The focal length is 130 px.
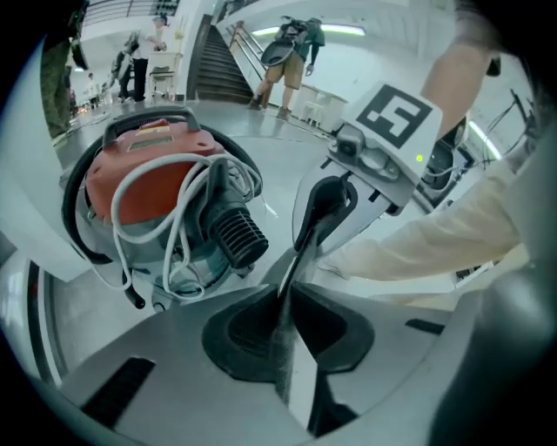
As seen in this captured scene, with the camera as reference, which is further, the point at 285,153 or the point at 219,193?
the point at 285,153

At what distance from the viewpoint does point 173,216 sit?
10.6cm

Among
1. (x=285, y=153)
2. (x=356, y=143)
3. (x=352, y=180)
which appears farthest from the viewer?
(x=285, y=153)

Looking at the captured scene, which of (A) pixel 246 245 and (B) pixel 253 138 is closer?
(A) pixel 246 245

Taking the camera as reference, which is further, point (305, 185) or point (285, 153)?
point (285, 153)

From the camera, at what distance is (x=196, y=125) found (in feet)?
0.483

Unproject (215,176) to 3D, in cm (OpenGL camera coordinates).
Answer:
(-6.7, 4.6, -12.3)

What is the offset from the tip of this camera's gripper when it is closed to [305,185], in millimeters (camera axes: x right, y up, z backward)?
(20, 95, -38)

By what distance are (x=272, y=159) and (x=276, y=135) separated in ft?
0.800

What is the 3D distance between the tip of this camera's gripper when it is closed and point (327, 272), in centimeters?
57.2

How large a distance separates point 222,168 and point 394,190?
178 millimetres

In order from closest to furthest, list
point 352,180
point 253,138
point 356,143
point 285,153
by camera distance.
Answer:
point 356,143
point 352,180
point 253,138
point 285,153

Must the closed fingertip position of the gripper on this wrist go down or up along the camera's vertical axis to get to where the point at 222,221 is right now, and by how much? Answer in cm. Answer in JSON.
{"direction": "up", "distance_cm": 5.3}

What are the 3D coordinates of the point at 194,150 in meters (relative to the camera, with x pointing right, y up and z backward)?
(-0.089, 0.073, -0.111)

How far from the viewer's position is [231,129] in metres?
0.650

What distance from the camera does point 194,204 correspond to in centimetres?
13.0

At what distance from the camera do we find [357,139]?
0.102 m

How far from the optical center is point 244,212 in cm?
14.2

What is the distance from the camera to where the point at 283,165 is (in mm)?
748

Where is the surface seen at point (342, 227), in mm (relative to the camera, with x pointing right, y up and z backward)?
(61, -7, -123)

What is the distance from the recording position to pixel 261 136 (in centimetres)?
68.7

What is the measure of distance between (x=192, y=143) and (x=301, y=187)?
0.452ft

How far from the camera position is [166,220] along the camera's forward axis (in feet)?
0.338

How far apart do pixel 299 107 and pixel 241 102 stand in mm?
1224

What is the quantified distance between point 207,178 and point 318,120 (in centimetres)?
328.1

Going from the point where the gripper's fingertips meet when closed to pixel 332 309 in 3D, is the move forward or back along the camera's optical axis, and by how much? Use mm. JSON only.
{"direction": "back", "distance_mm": 40}
